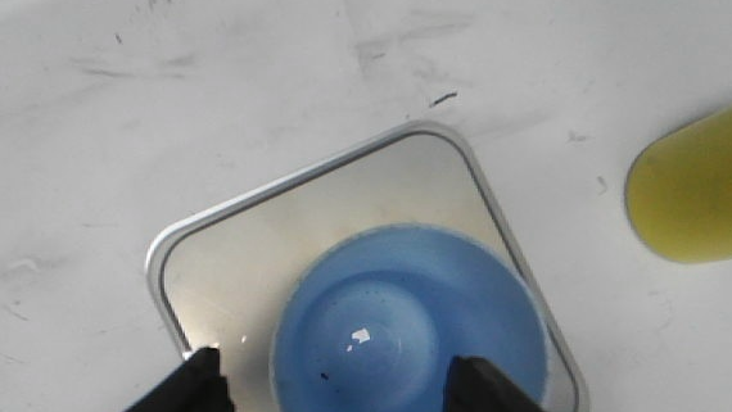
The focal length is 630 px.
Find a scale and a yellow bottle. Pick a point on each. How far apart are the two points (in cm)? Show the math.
Scale: pixel (225, 268), depth ≈ 24.2 cm
Yellow bottle: pixel (692, 185), depth ≈ 26.4 cm
Offset across the image ≈ 19.4 cm
Depth offset = 26.4 − 24.2 = 2.2 cm
Total distance = √(offset across the image² + depth offset²) = √(19.4² + 2.2²) = 19.5 cm
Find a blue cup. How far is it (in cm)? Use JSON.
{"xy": [402, 299], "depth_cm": 21.1}
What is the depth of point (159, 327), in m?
0.274
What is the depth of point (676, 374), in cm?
30.0
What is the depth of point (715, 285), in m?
0.308
